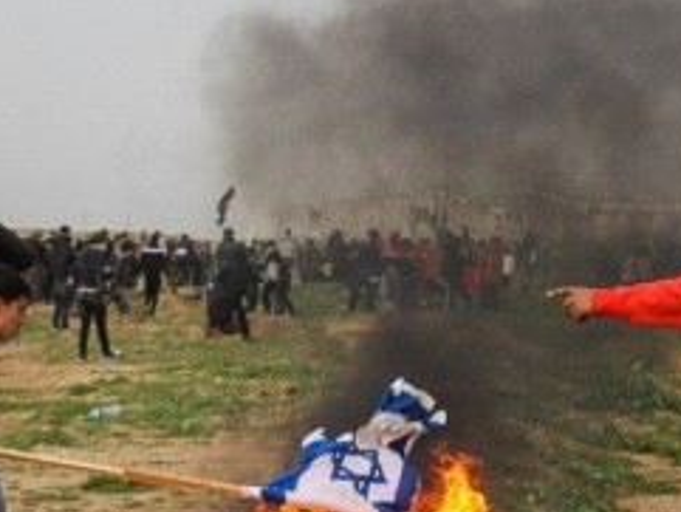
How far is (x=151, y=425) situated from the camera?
57.1 feet

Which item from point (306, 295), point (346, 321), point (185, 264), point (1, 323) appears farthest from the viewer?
point (185, 264)

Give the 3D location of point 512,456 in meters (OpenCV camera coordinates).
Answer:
(1.26, 1.48, 11.75)

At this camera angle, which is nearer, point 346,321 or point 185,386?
point 185,386

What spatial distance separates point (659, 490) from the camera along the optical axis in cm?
1319

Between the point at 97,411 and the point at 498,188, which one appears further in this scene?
the point at 498,188

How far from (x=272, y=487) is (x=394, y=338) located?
6992 mm

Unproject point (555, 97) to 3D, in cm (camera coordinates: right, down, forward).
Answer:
(285, -211, 2173)

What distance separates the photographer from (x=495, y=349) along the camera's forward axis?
1565 cm

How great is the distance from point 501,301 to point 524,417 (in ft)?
17.1

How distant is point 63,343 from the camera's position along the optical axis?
2823 centimetres

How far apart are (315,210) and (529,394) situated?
44.3 feet

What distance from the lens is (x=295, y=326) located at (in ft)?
103

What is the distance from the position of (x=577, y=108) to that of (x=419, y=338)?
7406mm

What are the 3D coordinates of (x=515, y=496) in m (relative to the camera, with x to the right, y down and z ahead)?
(1.08, 1.49, 9.94)

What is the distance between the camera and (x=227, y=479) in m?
12.9

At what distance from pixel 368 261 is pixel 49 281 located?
8354 millimetres

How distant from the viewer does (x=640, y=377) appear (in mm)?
18829

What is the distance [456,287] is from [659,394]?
3.66 metres

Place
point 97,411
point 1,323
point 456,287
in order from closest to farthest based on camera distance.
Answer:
point 1,323 → point 97,411 → point 456,287

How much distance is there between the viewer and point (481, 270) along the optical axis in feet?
70.0

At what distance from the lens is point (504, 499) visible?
971cm

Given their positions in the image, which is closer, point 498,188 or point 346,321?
point 498,188
